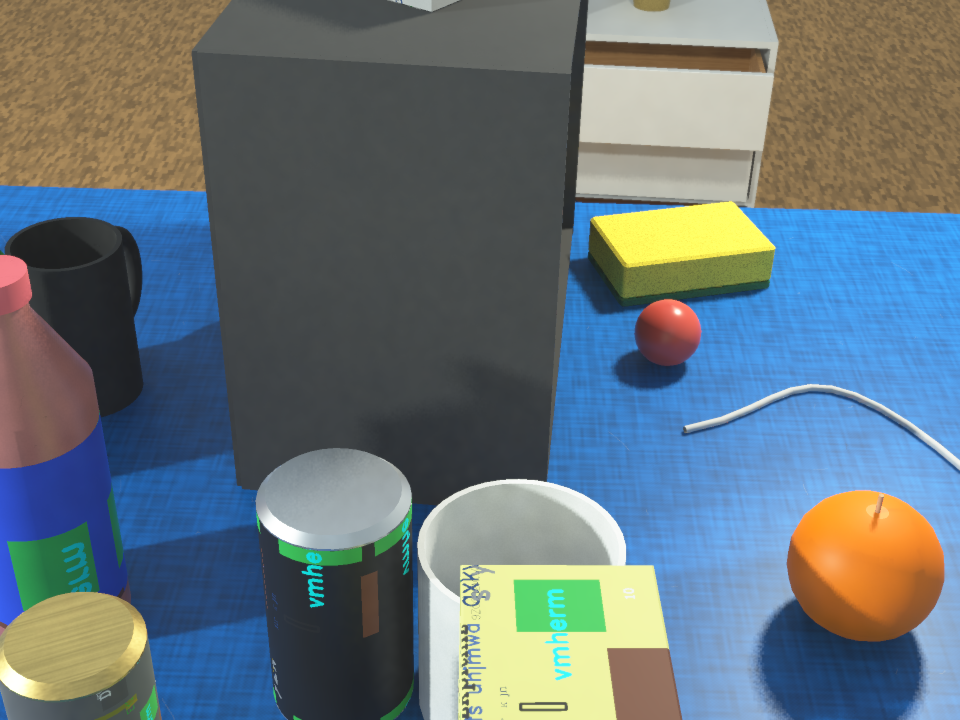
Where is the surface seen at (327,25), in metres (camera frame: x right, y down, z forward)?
(-0.074, -0.162, 0.647)

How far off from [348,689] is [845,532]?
24.5cm

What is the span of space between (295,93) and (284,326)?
13.0 centimetres

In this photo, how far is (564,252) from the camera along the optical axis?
98.1cm

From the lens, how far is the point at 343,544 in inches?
21.31

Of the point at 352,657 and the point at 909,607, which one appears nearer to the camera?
the point at 352,657

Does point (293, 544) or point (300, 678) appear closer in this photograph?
point (293, 544)

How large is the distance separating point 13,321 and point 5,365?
0.75 inches

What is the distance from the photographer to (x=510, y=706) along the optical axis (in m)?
0.399

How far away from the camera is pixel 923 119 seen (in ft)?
11.774

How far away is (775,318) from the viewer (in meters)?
0.920

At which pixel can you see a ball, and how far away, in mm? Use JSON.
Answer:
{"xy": [667, 332], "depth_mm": 840}

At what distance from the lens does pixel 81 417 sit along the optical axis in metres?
0.593

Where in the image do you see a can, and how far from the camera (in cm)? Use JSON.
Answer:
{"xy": [338, 585], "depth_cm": 55.2}

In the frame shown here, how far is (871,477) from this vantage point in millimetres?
775

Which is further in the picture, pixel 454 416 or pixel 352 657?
pixel 454 416

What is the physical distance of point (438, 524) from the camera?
0.603 m

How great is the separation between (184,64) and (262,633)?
338.2cm

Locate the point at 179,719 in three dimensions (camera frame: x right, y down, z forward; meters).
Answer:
(-0.139, 0.166, 0.616)
